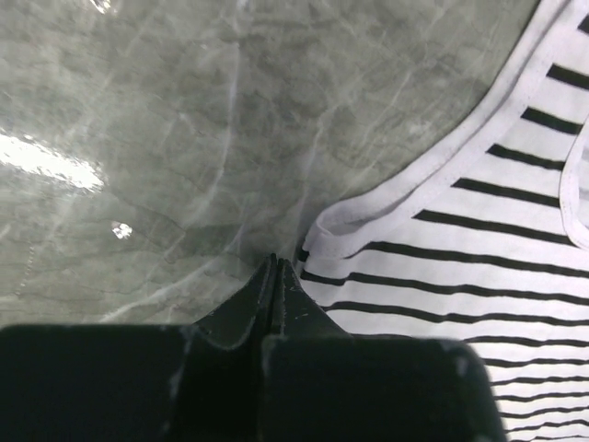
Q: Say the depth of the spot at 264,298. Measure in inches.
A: 4 in
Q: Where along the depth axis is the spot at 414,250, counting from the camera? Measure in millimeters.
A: 172 mm
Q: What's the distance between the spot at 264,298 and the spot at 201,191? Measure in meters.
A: 0.05 m
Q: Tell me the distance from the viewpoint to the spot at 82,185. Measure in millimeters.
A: 117 mm
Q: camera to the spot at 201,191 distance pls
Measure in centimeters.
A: 13 cm
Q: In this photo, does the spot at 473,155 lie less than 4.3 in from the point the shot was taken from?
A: no
